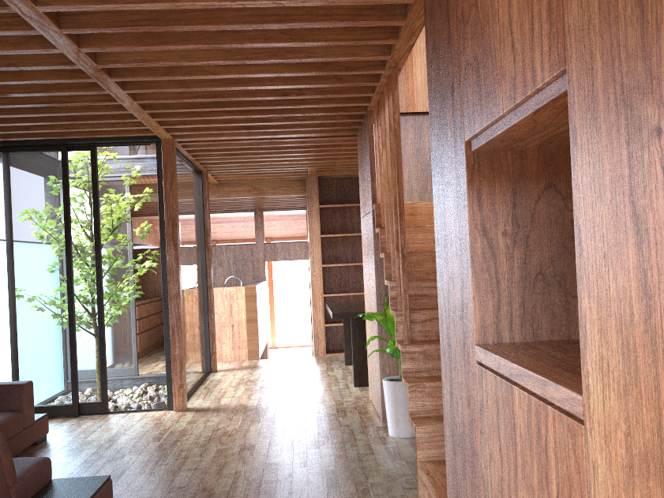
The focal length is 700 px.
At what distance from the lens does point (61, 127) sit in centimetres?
538

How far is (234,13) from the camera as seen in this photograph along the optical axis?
10.5ft

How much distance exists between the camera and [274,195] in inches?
367

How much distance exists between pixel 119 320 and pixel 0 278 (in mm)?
2188

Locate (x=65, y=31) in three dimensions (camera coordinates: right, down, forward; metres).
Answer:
(-1.20, -0.98, 3.21)

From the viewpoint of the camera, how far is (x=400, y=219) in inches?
158

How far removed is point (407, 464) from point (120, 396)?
4302mm

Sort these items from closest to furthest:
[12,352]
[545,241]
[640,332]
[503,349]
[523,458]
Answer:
[640,332]
[523,458]
[503,349]
[545,241]
[12,352]

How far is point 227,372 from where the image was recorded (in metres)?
7.89

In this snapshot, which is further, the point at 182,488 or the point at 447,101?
the point at 182,488

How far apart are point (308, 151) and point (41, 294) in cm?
282

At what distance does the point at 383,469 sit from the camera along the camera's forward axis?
3959mm

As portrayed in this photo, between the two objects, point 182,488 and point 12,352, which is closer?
point 182,488

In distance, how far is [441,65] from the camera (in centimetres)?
250

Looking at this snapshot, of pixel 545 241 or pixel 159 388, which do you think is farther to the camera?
pixel 159 388

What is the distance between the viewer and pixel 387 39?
3520 millimetres

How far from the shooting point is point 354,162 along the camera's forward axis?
792 cm

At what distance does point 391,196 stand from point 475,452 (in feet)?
7.83

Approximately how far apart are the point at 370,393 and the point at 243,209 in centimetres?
600

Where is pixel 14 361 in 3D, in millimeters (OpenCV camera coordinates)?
(-2640, 934, 5879)

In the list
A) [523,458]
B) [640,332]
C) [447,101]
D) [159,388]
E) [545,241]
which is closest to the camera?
[640,332]

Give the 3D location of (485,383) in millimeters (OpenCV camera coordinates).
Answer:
(459, 403, 2074)

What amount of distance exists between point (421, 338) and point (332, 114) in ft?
6.42
